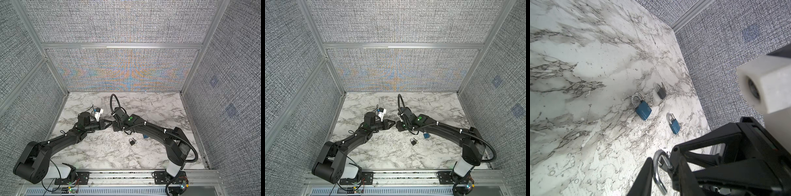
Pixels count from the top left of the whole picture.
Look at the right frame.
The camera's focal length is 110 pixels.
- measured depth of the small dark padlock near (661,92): 14.3 inches
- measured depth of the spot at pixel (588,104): 7.8 inches
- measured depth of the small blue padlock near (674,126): 14.0 inches
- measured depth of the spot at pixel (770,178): 2.9 inches
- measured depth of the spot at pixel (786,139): 3.3 inches
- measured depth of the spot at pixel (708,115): 28.5 inches
